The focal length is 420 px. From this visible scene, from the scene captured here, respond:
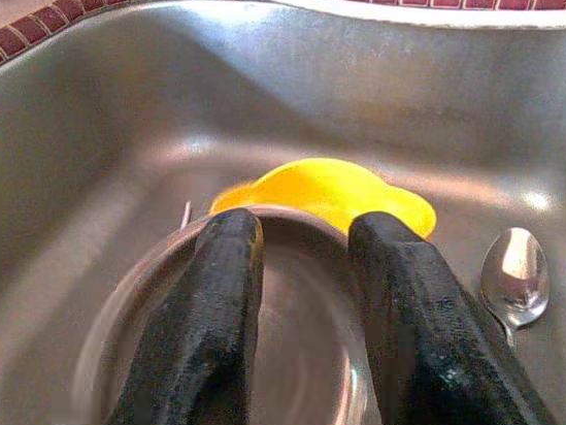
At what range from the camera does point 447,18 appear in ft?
0.83

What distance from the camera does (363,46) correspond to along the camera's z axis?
11.02 inches

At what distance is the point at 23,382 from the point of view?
265 mm

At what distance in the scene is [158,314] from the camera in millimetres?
65

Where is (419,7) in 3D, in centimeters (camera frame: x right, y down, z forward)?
(8.9, -13.5, 26.9)

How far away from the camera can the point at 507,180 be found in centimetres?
31.3

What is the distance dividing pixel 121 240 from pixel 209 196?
8.4 cm

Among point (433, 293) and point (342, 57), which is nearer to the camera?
point (433, 293)

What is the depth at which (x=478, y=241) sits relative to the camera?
31.7 cm

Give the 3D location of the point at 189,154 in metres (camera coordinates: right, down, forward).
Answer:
(-0.088, -0.055, 0.384)

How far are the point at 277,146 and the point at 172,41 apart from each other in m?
0.12

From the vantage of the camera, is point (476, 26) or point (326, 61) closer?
point (476, 26)

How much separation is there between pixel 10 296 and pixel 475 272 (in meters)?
0.33

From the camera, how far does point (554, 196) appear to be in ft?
0.96

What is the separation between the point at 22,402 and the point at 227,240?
263 mm

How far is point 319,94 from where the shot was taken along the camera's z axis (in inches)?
12.47

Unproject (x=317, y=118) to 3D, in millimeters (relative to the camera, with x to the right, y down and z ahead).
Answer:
(27, -77, 333)

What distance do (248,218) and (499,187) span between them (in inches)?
11.20

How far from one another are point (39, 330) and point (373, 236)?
0.29 m

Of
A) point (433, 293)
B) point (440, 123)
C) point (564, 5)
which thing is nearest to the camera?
point (433, 293)

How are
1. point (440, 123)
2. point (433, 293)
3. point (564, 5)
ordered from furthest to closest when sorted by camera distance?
point (440, 123)
point (564, 5)
point (433, 293)

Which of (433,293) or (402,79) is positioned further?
(402,79)

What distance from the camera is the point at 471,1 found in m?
0.26
